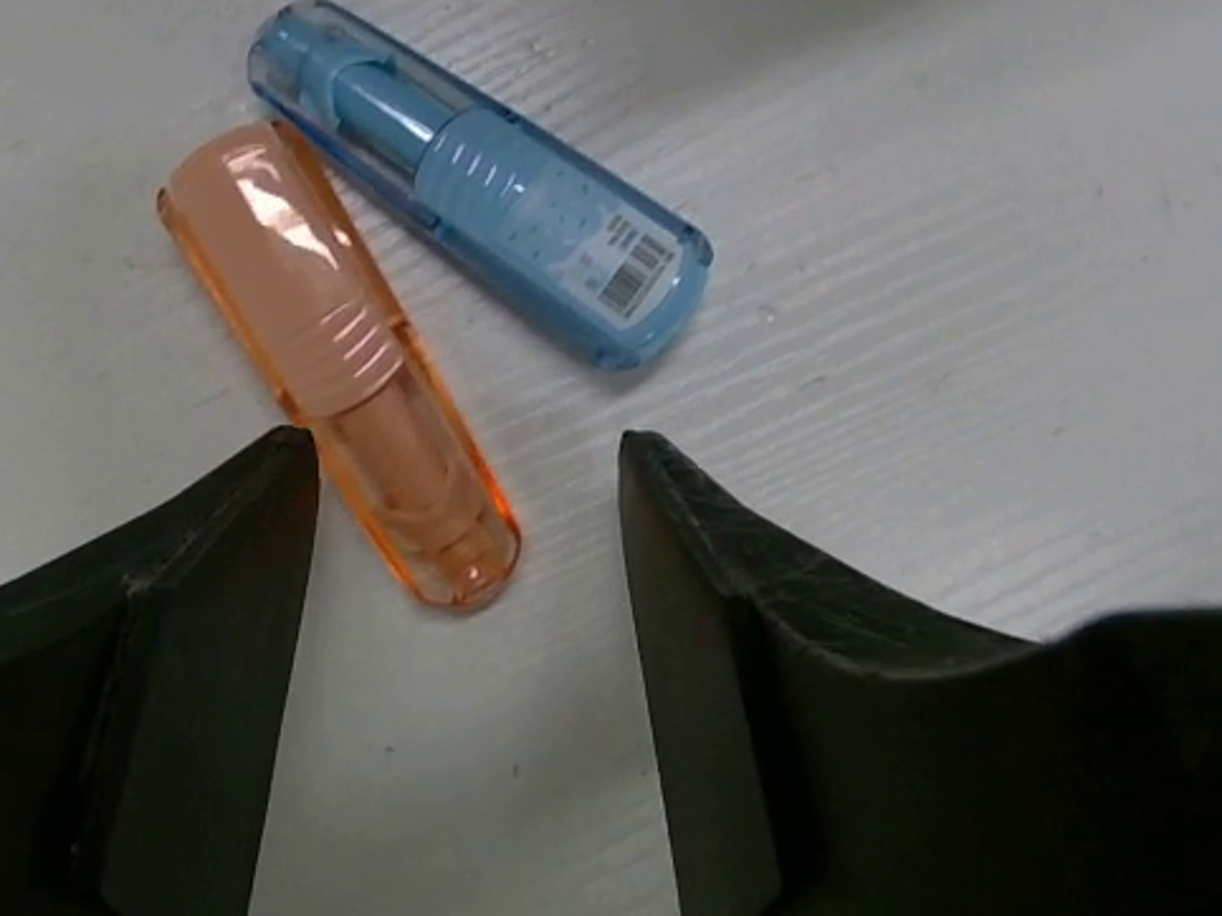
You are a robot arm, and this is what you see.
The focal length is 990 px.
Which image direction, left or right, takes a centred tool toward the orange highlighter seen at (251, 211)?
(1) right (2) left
(2) left
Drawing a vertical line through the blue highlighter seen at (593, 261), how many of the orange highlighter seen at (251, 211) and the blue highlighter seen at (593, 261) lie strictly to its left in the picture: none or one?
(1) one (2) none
(1) one
